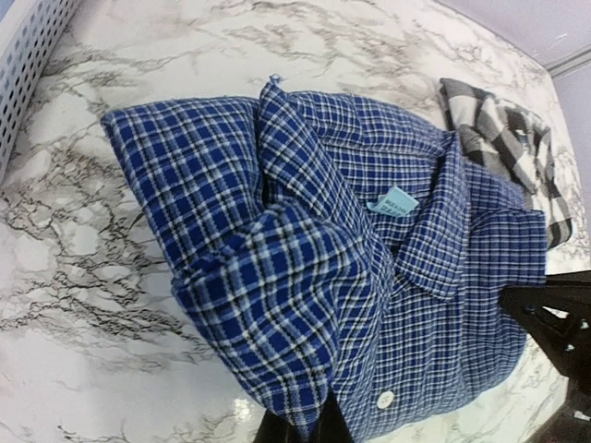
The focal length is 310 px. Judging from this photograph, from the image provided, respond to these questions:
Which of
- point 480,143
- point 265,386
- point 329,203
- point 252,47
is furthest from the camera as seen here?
point 480,143

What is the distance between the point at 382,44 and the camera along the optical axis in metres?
0.299

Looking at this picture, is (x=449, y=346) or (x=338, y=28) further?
(x=338, y=28)

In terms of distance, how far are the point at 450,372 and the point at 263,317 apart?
0.171m

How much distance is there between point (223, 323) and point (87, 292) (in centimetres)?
17.0

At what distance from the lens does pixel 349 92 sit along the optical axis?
0.893 ft

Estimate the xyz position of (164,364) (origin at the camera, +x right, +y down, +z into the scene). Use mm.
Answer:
(-95, 95, 189)

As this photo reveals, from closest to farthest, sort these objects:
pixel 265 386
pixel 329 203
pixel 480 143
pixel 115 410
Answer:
pixel 265 386 → pixel 329 203 → pixel 115 410 → pixel 480 143

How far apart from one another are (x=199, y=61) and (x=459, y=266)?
9.83 inches

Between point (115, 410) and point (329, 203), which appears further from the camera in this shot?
point (115, 410)

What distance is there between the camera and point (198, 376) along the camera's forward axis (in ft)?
0.645

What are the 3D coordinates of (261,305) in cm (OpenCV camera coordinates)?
(-1.0, 1.9, 7.3)

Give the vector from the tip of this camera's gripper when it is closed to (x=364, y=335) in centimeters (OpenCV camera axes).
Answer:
(2.5, -0.9, 2.7)

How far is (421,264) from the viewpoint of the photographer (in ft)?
0.550

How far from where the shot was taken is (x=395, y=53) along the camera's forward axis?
30.4 cm

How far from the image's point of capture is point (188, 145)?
0.082 meters

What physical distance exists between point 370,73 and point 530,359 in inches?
17.22

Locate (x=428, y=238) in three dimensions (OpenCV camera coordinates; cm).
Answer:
(7.3, 0.6, 16.8)

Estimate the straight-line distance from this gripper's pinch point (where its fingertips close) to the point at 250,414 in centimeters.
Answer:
14.8

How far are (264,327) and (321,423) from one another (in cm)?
2.8

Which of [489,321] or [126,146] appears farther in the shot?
[489,321]

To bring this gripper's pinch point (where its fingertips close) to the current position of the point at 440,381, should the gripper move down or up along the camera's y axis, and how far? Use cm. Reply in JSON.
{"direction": "down", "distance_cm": 5.1}

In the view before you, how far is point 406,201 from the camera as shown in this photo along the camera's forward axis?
15.7 centimetres

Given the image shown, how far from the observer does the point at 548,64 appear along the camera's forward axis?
0.513 metres

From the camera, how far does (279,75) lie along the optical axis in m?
0.248

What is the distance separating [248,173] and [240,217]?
0.014 meters

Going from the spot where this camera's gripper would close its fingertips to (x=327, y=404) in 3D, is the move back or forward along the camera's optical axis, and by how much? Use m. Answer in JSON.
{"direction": "back", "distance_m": 0.021}
